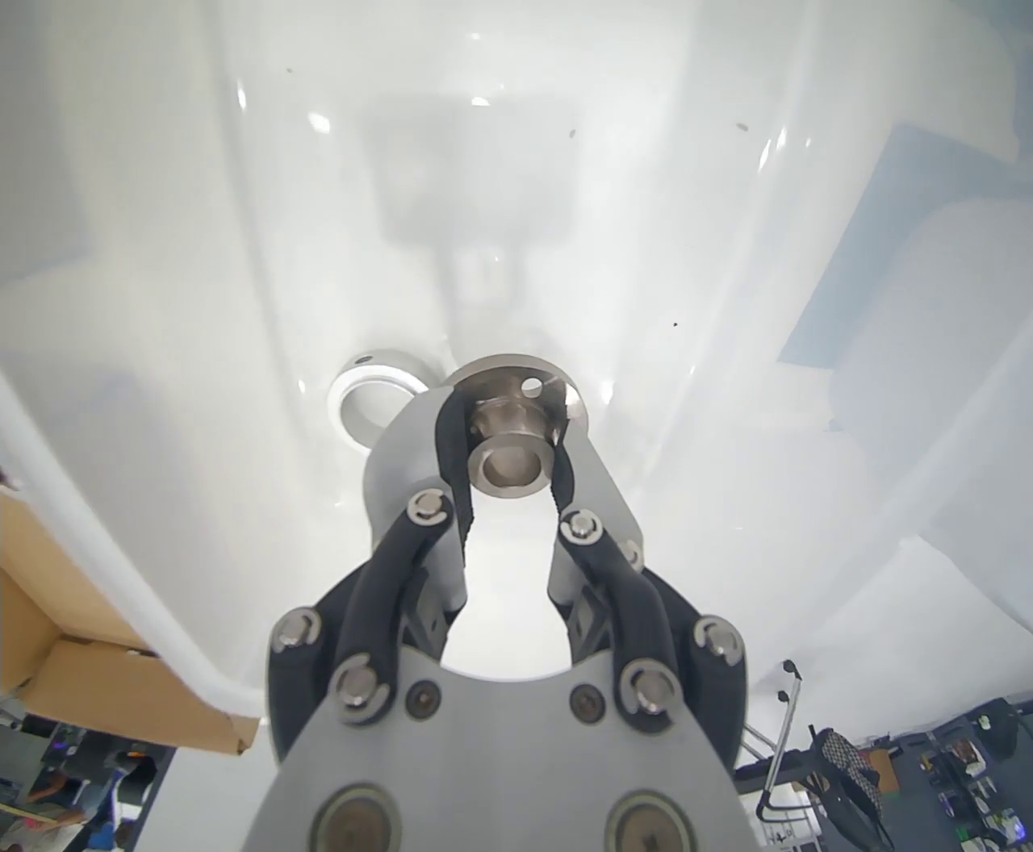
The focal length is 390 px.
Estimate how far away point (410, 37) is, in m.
0.104
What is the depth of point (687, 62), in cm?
10.6
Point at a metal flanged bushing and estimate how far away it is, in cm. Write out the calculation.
Location: (518, 400)
Opposite edges: (506, 355), (539, 490)
Span in the image = sqrt((539 - 506)^2 + (490 - 355)^2) = 139 px
Real span ≈ 4.9 cm
Depth = focal length * real span / span in the image = 390 * 4.9 / 139 = 13.7 cm
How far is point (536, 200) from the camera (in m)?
0.129
